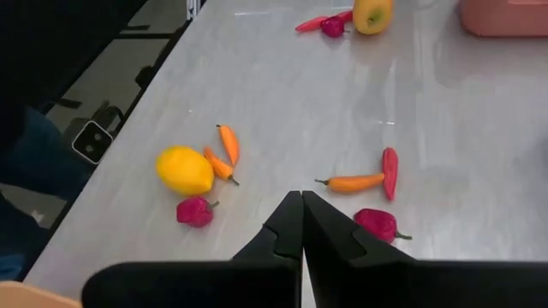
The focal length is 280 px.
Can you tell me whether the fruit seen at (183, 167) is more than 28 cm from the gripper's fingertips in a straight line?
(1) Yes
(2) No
2
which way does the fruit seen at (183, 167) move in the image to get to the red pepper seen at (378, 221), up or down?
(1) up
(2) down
2
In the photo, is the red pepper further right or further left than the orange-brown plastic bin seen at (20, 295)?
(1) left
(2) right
2
